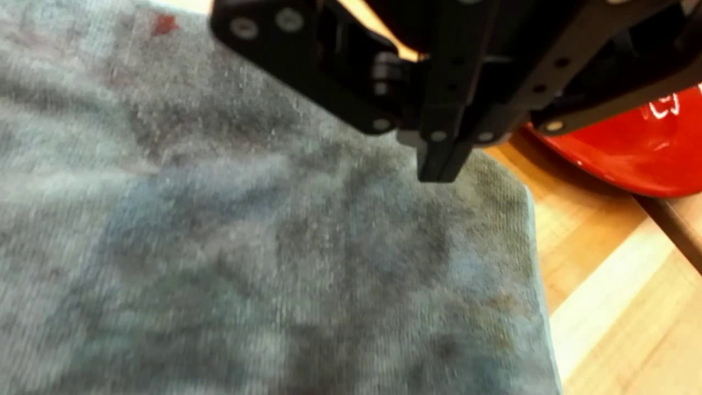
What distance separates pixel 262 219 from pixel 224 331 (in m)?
0.045

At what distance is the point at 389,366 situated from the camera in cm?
14.8

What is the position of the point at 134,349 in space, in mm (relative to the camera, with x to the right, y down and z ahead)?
(-74, 51, 137)

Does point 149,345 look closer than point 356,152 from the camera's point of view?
Yes

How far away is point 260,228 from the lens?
16.5 centimetres

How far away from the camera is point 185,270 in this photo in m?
0.154

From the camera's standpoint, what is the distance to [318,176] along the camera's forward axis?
0.601ft

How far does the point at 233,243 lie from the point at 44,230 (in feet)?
0.216

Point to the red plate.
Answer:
[652,148]

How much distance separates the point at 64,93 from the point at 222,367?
0.443ft

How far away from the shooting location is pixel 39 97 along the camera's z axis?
0.560 feet

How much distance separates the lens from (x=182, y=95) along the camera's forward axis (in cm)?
18.5

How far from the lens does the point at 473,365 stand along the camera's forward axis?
153mm

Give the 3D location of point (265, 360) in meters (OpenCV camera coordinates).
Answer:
(-0.031, 0.057, 0.142)

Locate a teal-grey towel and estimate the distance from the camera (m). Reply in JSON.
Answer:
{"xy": [247, 263], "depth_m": 0.157}

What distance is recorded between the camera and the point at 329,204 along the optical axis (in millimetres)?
178

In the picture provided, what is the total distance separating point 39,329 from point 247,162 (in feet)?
0.304
